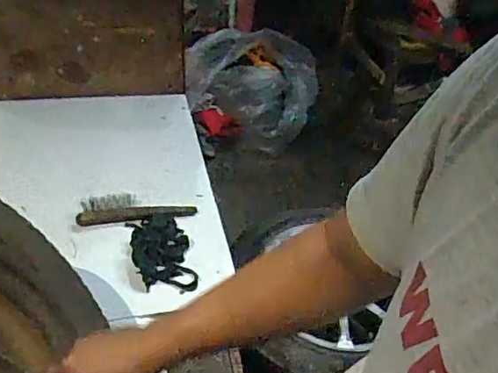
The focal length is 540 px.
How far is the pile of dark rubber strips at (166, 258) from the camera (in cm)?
92.3
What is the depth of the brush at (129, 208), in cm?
98.3
